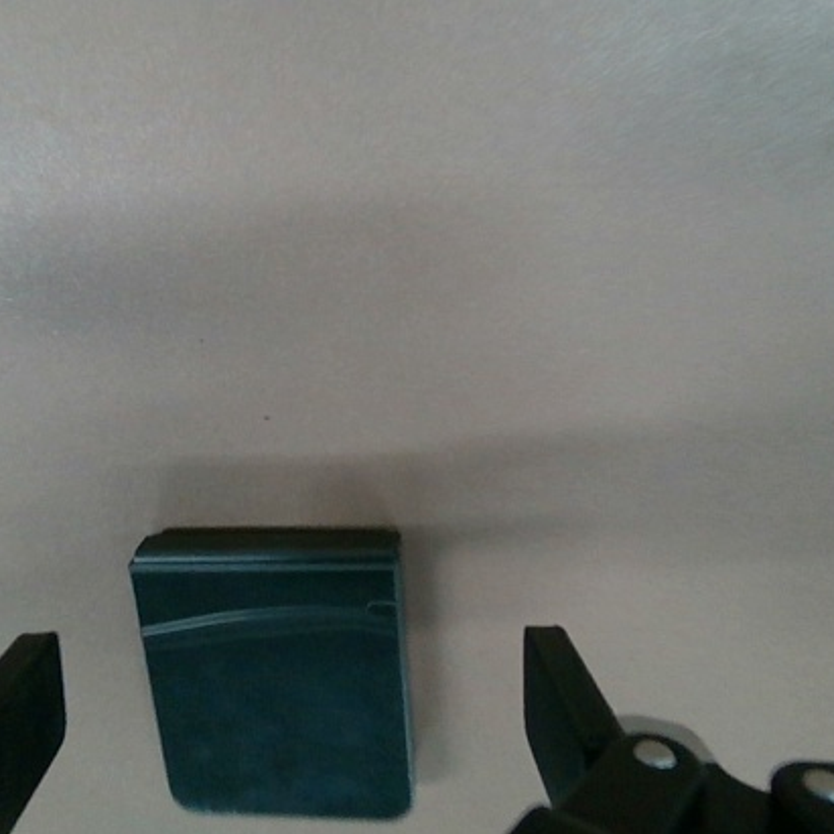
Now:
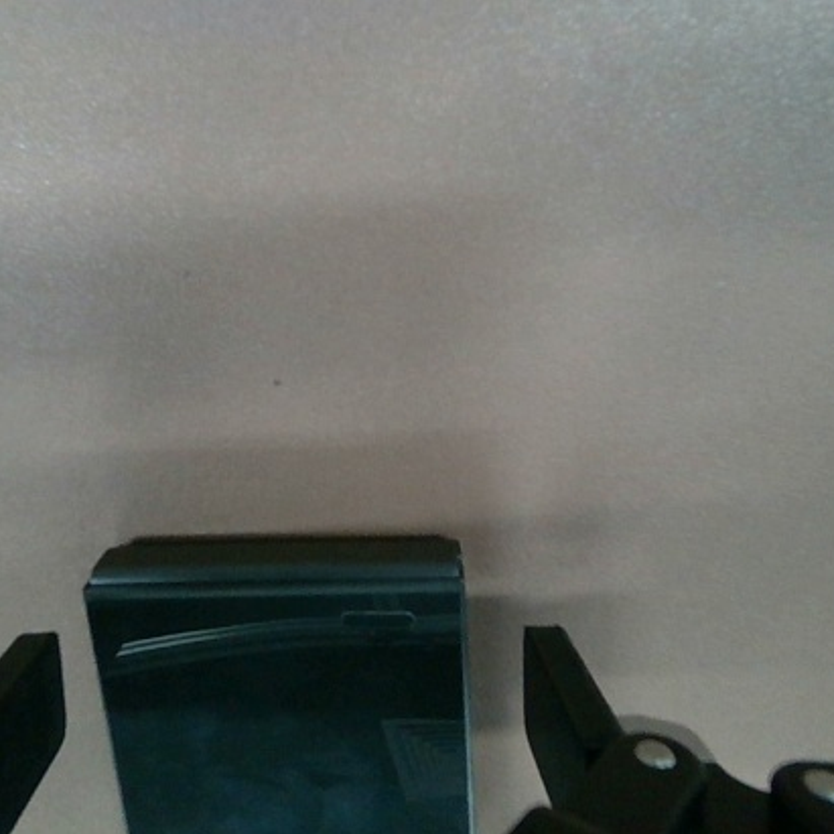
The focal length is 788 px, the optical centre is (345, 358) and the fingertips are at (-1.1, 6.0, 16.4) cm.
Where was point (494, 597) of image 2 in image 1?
[448, 584]
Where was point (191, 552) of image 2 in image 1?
[213, 540]
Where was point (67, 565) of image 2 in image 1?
[117, 547]
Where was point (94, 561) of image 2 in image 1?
[137, 544]
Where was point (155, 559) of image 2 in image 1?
[184, 543]
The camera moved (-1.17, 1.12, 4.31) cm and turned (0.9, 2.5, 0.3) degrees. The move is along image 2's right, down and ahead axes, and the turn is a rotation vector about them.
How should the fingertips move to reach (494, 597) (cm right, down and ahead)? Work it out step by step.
In image 1: (448, 584)
Lens distortion: small
Corrected for the turn = (448, 584) rotated by (-0.9, -2.5, -0.3) degrees = (415, 596)
Shift in x = 415 - 494 = -79 px
Pixels from centre = 415 - 345 = 70 px
Depth = (focal length × move right - pixels from centre × move ahead) / shift = (788 × (-1.17) - 70 × 4.31) / (-79) = (-921.96 - 301.7) / (-79) = -1223.66 / (-79) = 15.5 cm
Right of the camera = (x - centre x) × depth / focal length = (494 - 345) × 15.5 / 788 = 2.9 cm
Down from the camera = (y - centre y) × depth / focal length = (597 - 358) × 15.5 / 788 = 4.7 cm
From the fingertips = (right, down, depth) - fingertips = (2.9, 4.7, 15.5) - (-1.1, 6.0, 16.4) = (4.0, -1.3, -0.9) cm
Is that point where the fingertips would close? maybe
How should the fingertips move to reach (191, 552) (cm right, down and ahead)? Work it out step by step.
In image 1: (213, 540)
Lens distortion: small
Corrected for the turn = (213, 540) rotated by (-0.9, -2.5, -0.3) degrees = (178, 555)
Shift in x = 178 - 191 = -13 px
Pixels from centre = 178 - 345 = -167 px
Depth = (focal length × move right - pixels from centre × move ahead) / shift = (788 × (-1.17) - (-167) × 4.31) / (-13) = (-921.96 - (-719.77)) / (-13) = -202.19 / (-13) = 15.6 cm
Right of the camera = (x - centre x) × depth / focal length = (191 - 345) × 15.6 / 788 = -3.0 cm
Down from the camera = (y - centre y) × depth / focal length = (552 - 358) × 15.6 / 788 = 3.8 cm
From the fingertips = (right, down, depth) - fingertips = (-3.0, 3.8, 15.6) - (-1.1, 6.0, 16.4) = (-1.9, -2.2, -0.8) cm
Is that point where the fingertips would close? no
